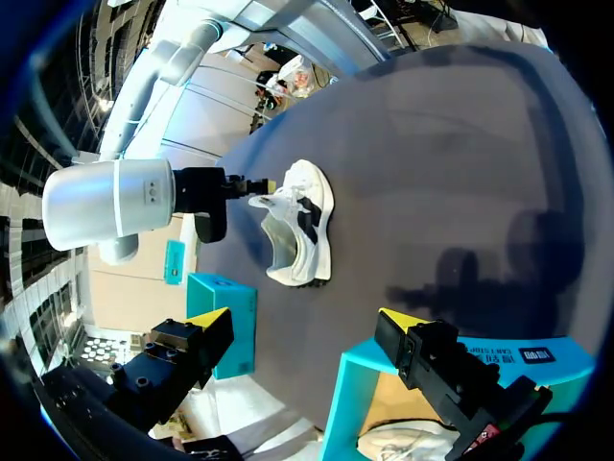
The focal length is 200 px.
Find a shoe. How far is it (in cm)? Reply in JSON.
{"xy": [295, 225], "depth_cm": 37.8}
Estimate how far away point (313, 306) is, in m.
0.433
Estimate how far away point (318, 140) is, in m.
0.503
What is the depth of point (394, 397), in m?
0.253
